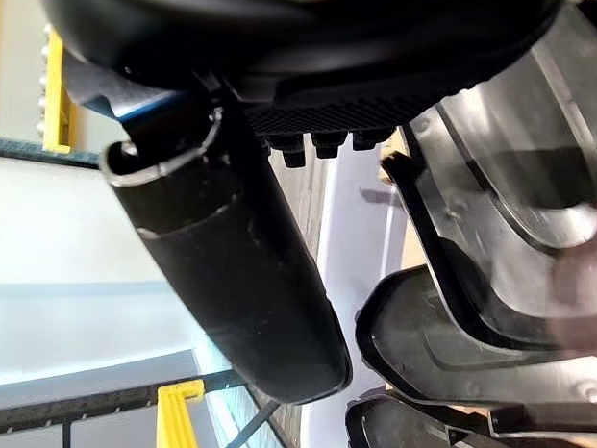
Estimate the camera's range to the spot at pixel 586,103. 14.6 centimeters.
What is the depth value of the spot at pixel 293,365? 7.5 centimeters.
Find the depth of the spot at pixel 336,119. 7.3 centimeters.
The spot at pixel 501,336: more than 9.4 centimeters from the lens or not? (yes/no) Yes.
